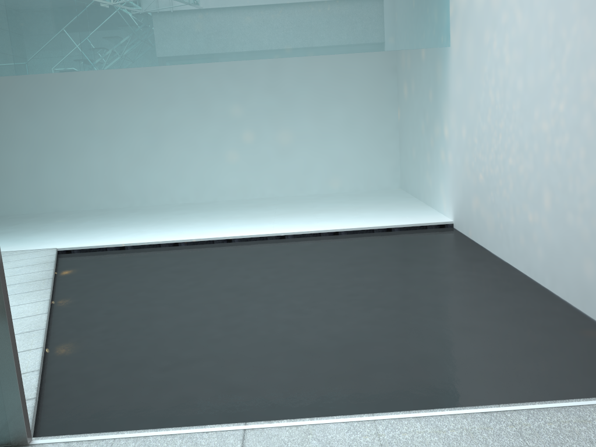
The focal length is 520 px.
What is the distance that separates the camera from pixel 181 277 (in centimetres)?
379

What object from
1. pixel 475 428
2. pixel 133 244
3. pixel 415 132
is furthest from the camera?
pixel 415 132

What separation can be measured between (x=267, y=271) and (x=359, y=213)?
76.9 inches

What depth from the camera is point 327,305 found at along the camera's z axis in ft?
9.99

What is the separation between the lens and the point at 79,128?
6870 millimetres

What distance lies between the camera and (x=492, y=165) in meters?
3.80

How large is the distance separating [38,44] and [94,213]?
107 inches

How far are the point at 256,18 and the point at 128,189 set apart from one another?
3485mm

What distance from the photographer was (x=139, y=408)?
6.73 feet

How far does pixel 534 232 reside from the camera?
10.5 ft

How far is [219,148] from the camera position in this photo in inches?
273

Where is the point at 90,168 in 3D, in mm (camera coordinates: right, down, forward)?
(-2799, -501, 6958)

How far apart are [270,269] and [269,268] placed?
2cm

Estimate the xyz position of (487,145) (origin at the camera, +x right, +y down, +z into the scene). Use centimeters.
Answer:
(142, -45, 386)

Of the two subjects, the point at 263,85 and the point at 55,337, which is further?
the point at 263,85

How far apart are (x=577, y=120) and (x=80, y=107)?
19.9ft

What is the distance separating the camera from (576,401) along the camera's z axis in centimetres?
180

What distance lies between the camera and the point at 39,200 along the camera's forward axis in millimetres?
7018

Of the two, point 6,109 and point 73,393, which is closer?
point 73,393

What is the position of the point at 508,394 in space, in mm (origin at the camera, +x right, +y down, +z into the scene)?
(806, 725, 1976)

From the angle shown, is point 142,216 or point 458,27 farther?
point 142,216

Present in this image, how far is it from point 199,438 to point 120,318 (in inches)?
59.3

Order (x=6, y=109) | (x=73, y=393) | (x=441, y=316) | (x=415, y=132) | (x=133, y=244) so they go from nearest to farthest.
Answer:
(x=73, y=393) → (x=441, y=316) → (x=133, y=244) → (x=415, y=132) → (x=6, y=109)
